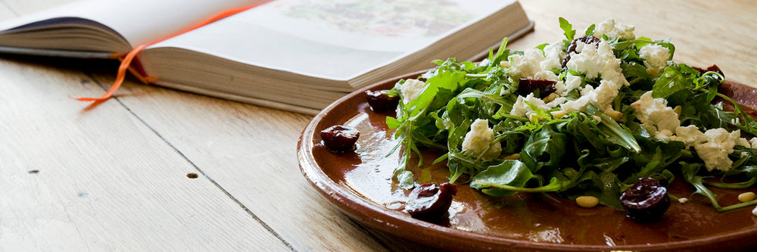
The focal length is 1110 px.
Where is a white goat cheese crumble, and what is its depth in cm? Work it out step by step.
Position in the image: (596, 62)
Edges: (571, 52), (630, 84)
Apparent span = sqrt((630 - 571)^2 + (84 - 52)^2) = 67 px
Actual span ≈ 3.4 cm
Depth = focal length * actual span / apparent span = 1110 * 3.4 / 67 = 56.3 cm
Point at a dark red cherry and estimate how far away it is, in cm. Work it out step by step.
Position in the image: (430, 201)
Edges: (407, 211), (456, 190)
Apparent span = sqrt((456 - 407)^2 + (211 - 190)^2) = 53 px
Actual span ≈ 2.5 cm
Depth = focal length * actual span / apparent span = 1110 * 2.5 / 53 = 52.4 cm
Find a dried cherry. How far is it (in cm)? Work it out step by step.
Position in the image: (645, 200)
Edges: (621, 203), (668, 197)
Apparent span = sqrt((668 - 621)^2 + (203 - 197)^2) = 47 px
Actual span ≈ 2.1 cm
Depth = focal length * actual span / apparent span = 1110 * 2.1 / 47 = 49.6 cm
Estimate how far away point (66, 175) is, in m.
0.662
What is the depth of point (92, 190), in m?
0.638
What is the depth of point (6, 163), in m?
0.687
